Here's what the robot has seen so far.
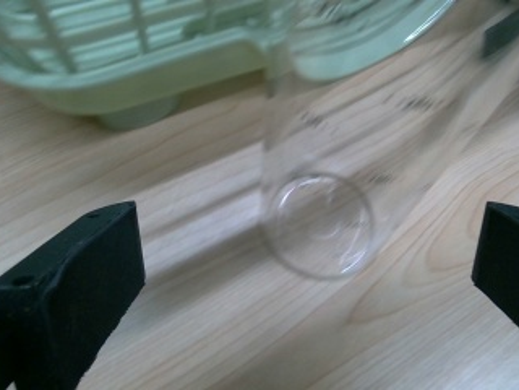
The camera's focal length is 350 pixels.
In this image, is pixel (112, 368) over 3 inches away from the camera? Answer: yes
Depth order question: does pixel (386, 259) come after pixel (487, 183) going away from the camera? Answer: no
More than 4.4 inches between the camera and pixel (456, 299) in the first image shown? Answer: yes
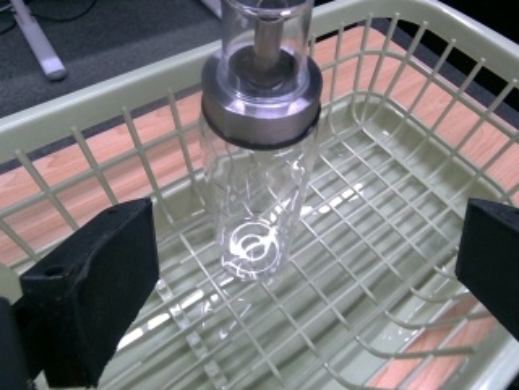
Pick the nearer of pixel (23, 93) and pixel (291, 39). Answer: pixel (291, 39)
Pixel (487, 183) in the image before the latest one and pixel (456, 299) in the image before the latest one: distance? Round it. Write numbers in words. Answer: four inches
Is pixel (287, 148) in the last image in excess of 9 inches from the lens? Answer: no
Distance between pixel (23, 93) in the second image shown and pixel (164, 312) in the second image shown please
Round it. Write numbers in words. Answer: fifty-seven inches
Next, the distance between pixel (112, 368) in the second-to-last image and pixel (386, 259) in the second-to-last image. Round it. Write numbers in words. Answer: six inches
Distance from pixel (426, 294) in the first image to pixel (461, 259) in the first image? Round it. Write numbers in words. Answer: two inches
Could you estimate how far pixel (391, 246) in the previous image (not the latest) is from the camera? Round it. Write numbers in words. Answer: nine inches
